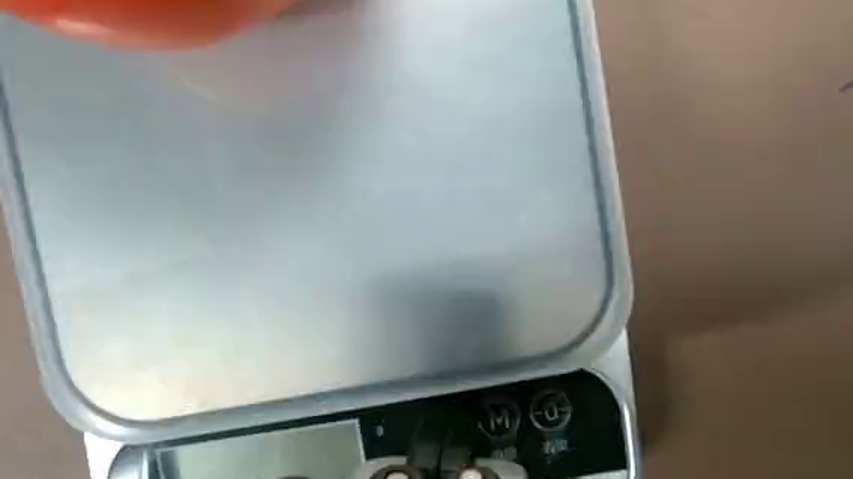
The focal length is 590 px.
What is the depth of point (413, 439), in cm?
12.9
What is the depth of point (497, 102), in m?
0.141
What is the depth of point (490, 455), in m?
0.161
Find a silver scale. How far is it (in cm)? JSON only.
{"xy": [325, 224], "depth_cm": 14.1}
